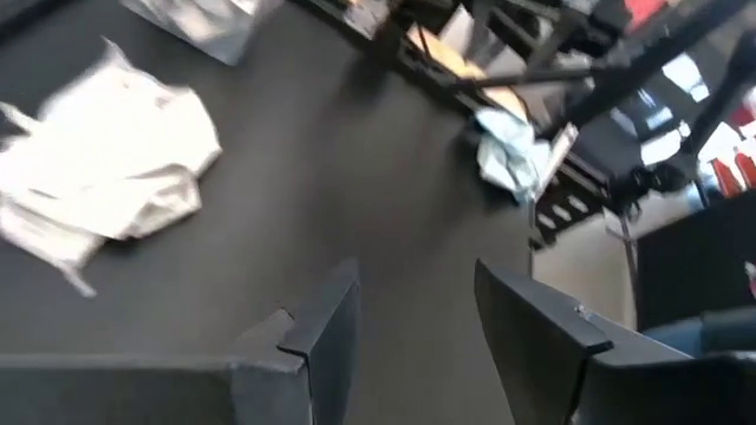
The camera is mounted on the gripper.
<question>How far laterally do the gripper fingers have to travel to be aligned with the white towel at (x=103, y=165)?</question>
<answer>left by 25.8 cm</answer>
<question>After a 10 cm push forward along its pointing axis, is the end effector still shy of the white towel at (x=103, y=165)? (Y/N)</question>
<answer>Y</answer>
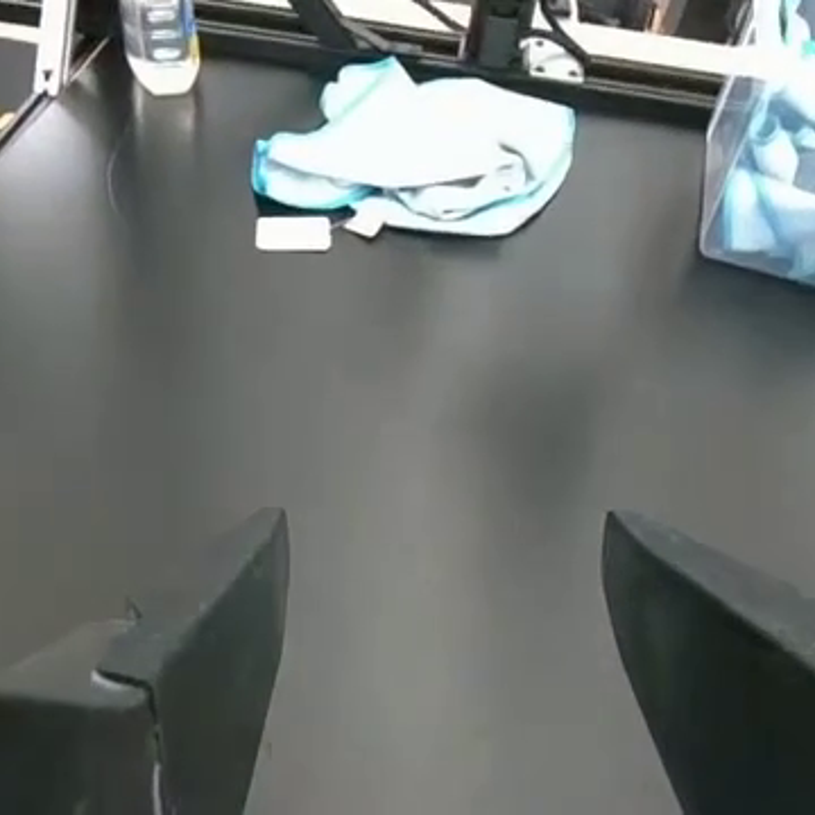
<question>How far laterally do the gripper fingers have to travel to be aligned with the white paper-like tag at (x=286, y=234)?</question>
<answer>left by 7.9 cm</answer>
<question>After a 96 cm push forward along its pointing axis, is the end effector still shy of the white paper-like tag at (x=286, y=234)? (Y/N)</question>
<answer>N</answer>
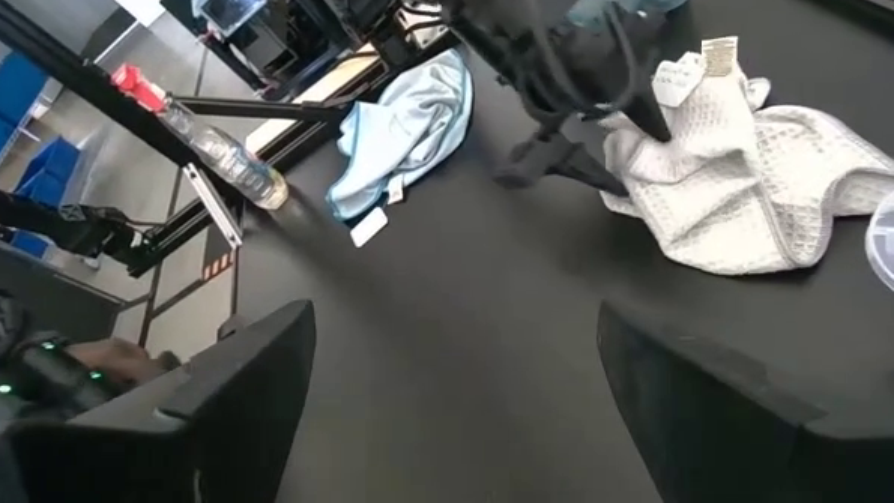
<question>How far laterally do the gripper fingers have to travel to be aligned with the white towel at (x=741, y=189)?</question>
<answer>right by 22.4 cm</answer>
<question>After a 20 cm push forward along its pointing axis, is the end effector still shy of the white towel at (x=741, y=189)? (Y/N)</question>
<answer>Y</answer>
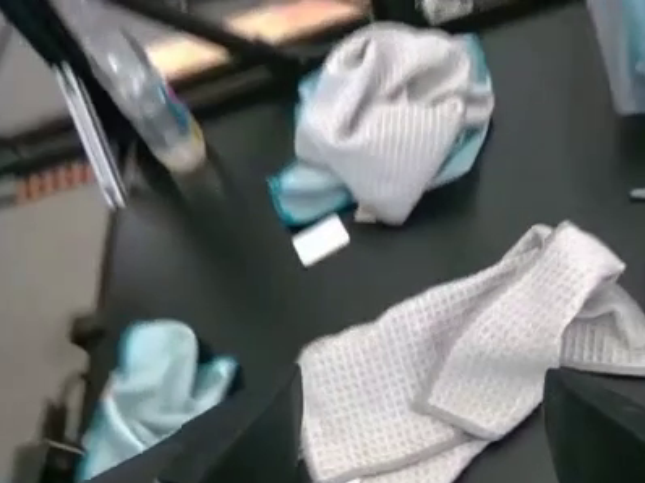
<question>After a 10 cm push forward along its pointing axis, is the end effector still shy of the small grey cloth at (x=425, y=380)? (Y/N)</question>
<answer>Y</answer>
